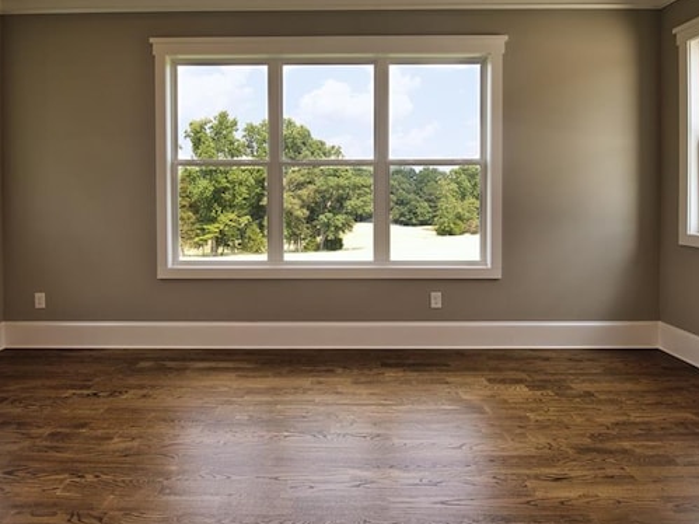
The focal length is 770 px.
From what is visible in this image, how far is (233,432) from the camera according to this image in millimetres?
3762

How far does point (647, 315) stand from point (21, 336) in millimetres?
4762

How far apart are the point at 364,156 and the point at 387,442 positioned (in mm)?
2823

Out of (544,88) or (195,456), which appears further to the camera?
(544,88)

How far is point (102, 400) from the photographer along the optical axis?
14.3 ft

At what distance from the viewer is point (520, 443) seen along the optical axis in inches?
142

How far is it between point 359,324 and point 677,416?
245 cm

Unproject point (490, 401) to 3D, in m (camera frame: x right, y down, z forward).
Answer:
(0.79, 0.78, 4.36)

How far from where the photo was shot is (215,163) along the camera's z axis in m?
5.88

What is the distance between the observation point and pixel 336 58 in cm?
583

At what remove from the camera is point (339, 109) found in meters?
5.89

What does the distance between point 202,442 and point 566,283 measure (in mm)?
3330

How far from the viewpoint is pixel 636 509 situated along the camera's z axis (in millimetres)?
2844

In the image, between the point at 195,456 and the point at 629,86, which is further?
the point at 629,86

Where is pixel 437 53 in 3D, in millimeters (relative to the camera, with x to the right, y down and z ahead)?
(653, -1543, 5771)

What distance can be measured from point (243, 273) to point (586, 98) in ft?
9.45

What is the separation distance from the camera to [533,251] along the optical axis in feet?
19.3

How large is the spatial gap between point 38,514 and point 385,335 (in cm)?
344

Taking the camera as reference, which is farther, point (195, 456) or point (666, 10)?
point (666, 10)

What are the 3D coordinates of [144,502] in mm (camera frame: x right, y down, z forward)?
(-770, 904, 2873)

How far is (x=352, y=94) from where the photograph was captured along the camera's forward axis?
588cm
